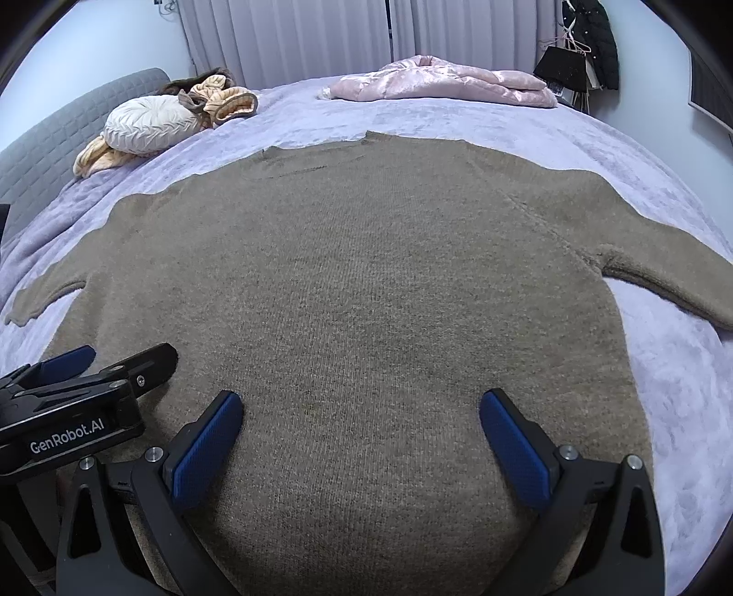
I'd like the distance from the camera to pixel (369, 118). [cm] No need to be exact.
34 cm
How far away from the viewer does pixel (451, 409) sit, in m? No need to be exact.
0.09 m
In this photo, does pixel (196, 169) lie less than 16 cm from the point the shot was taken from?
Nope
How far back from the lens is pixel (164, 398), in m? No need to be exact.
0.10 m
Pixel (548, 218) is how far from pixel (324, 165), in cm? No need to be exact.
19 cm
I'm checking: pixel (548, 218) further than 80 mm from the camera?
Yep
